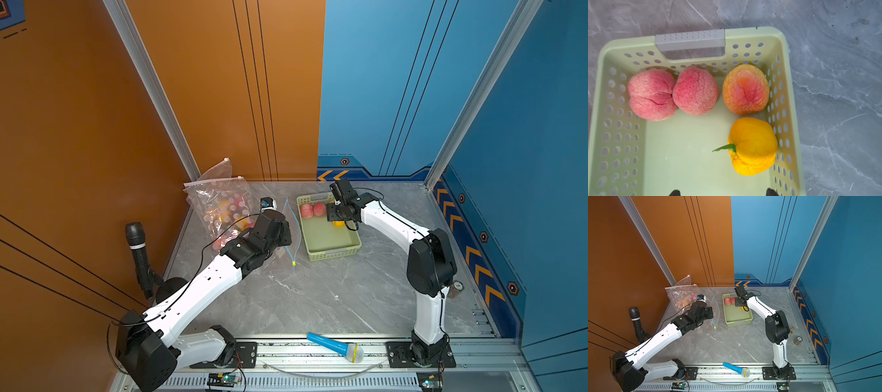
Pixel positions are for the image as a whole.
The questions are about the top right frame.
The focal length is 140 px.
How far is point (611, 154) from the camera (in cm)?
16.6
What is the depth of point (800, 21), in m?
0.244
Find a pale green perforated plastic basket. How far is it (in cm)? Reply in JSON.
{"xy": [620, 147], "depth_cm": 17.8}
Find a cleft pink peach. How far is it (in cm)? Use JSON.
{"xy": [652, 98], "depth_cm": 17.5}
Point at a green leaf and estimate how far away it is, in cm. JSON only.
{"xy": [729, 147], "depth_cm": 16.1}
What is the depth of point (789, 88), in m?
0.143
